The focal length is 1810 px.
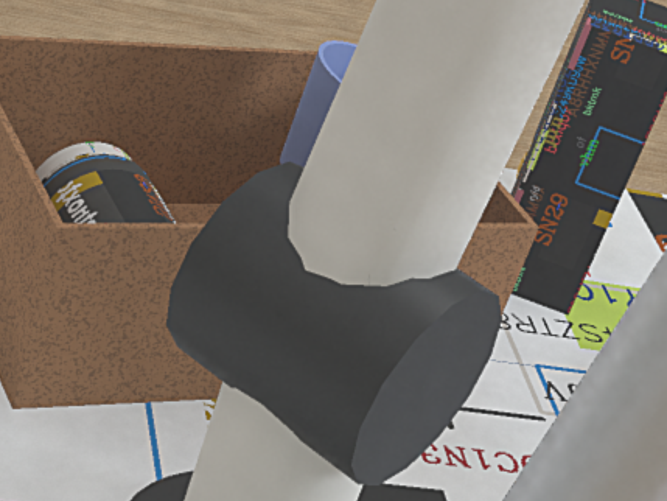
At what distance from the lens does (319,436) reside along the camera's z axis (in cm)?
77.0

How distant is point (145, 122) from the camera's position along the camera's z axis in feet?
3.770

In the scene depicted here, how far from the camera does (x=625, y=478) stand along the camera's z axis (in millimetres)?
580

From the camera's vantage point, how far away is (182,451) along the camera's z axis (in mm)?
991

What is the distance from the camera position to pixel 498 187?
1.094 metres

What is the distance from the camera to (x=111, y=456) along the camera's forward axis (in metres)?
0.969
